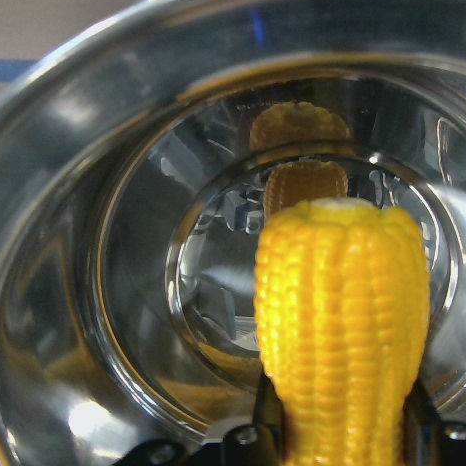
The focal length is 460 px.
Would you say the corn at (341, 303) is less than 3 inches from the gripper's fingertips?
yep
